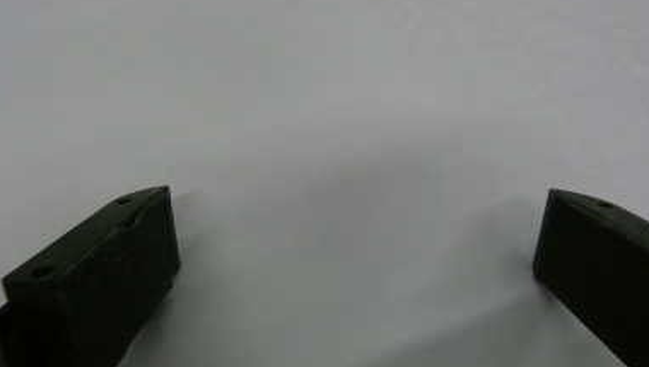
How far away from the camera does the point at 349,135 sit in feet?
0.404

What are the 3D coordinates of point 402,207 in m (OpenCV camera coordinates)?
(0.023, 0.007, 0.113)

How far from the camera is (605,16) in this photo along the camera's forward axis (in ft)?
0.475

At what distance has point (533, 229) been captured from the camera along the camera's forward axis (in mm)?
110

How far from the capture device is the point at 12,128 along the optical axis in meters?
0.125

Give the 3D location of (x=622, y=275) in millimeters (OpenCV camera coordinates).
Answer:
(54, 17, 68)

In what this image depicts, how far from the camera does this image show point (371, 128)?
0.124 meters

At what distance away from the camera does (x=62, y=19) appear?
0.481ft

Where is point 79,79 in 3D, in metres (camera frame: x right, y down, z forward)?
(-0.090, -0.038, 0.134)

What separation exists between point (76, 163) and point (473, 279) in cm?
12.9

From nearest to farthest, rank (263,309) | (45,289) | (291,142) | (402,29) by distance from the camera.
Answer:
(45,289) → (263,309) → (291,142) → (402,29)

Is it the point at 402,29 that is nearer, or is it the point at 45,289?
the point at 45,289

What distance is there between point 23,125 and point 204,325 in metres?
0.097

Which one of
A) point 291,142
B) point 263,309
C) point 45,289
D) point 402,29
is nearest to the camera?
point 45,289

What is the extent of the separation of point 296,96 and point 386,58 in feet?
0.121

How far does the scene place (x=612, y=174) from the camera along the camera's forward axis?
117 millimetres

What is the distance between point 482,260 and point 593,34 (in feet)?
0.340

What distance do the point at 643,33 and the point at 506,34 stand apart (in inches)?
2.03

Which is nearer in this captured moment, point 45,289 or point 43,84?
point 45,289

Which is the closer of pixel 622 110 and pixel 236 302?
pixel 236 302

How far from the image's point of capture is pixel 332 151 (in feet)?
0.396

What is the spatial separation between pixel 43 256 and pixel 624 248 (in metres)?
0.101

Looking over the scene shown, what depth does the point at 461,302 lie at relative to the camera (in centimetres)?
10.1
